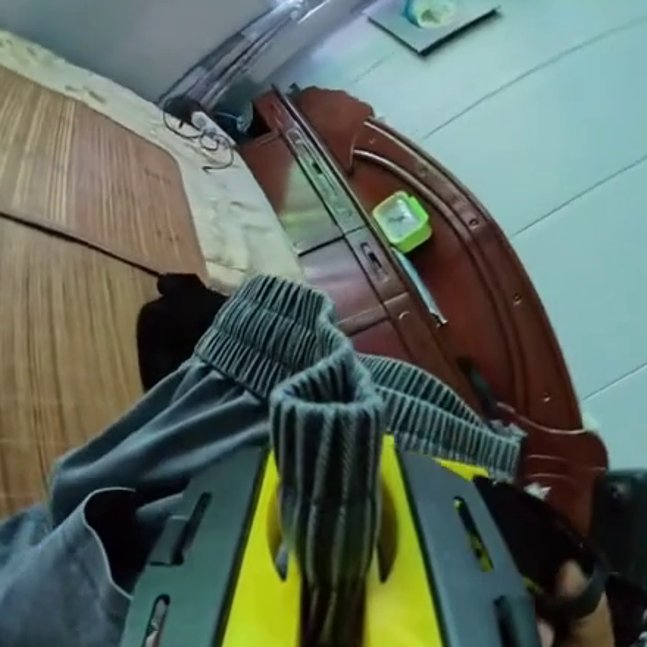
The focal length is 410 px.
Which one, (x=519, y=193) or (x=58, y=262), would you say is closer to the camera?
(x=58, y=262)

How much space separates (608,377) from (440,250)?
0.732 meters

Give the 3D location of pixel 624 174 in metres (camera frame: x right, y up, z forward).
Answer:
(1.087, 0.632, 1.298)

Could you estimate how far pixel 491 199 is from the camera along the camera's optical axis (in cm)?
152.9

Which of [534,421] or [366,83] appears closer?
[534,421]

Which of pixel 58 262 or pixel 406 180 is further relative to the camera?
pixel 406 180

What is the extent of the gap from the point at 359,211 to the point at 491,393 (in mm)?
809

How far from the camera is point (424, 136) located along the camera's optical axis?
175.0 cm

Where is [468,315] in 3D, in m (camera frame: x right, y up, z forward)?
(0.489, 0.043, 1.380)

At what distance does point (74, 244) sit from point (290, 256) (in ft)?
2.724

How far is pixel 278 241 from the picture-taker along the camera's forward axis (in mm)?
1530

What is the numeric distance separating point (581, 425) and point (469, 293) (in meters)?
0.577

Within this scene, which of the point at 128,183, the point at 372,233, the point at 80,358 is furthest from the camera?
the point at 372,233

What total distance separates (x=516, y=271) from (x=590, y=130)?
0.725 m

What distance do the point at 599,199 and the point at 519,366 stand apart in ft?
2.375

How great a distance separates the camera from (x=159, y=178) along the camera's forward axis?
125.6 centimetres

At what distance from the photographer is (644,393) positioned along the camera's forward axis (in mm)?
1108

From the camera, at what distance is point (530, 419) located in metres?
1.181

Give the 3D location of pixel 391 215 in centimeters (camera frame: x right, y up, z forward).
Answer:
(25.4, 41.8, 157.9)

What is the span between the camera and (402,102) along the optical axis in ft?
6.108

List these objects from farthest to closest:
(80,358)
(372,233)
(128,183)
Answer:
(372,233) > (128,183) > (80,358)

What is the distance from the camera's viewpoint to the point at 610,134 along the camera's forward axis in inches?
53.21

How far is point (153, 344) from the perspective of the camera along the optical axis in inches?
29.02
